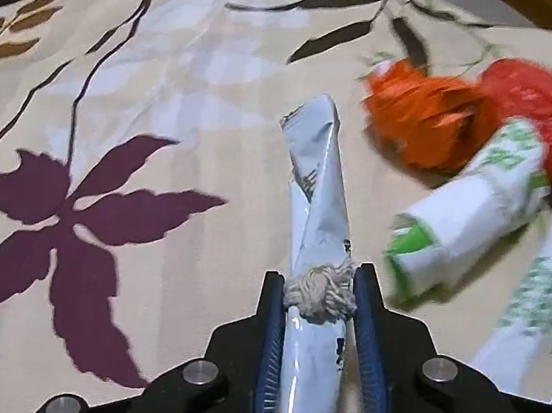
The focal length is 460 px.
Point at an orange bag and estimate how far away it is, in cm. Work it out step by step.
Location: (436, 121)
Edge pixels: (394, 145), (456, 77)
Size in pixels = sqrt((456 - 394)^2 + (145 - 77)^2) = 92 px
Actual size ≈ 3.9 cm
Distance = focal length * actual size / size in pixels = 460 * 3.9 / 92 = 19.5 cm
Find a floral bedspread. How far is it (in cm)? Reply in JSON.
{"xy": [42, 211], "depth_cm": 17.8}
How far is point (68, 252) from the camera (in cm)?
16.5
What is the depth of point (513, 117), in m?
0.181
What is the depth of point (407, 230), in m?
0.150
